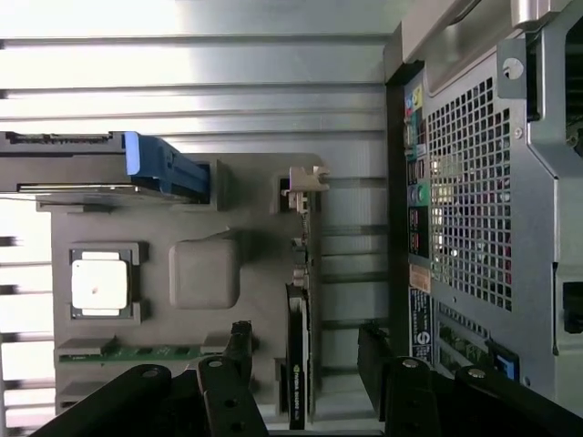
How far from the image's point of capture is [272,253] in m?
0.30

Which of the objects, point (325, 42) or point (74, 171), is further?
point (325, 42)

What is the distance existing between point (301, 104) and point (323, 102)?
1.9cm

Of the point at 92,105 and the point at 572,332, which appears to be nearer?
the point at 572,332

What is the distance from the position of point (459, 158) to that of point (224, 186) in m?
0.17

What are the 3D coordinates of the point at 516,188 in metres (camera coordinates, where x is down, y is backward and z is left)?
(-0.015, -0.154, -0.097)

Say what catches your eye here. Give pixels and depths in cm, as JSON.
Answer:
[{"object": "black cooler", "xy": [294, 382], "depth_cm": 22.2}, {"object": "gpu", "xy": [298, 301], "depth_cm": 22.2}, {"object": "metal bracket", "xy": [305, 177], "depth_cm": 17.2}]

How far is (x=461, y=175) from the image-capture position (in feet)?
0.67

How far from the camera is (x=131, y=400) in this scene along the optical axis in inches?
3.24

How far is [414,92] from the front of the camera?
0.26 m

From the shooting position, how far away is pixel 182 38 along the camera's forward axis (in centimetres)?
29.2

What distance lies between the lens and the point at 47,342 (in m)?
0.30

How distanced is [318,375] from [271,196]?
0.523ft

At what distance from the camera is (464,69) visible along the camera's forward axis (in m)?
0.19

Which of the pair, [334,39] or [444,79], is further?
[334,39]

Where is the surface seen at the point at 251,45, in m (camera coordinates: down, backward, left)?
(-0.146, -0.294, 0.032)

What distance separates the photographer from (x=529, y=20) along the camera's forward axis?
0.14m
